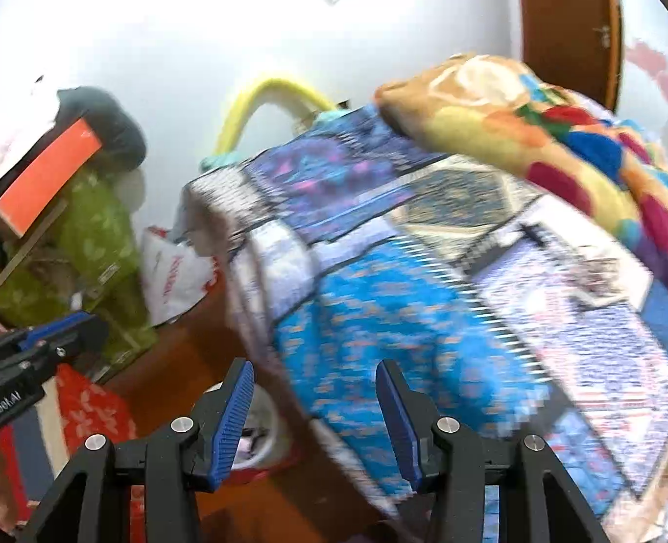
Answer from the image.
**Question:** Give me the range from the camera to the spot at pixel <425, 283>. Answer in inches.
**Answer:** 12.3

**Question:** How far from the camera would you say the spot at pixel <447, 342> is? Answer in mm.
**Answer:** 266

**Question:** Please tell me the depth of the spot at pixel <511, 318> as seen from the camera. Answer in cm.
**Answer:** 26.8

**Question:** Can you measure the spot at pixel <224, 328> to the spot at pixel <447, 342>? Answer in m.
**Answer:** 0.779

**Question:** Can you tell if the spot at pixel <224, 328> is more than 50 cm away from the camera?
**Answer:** yes

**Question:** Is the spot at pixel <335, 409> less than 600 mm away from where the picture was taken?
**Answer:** yes

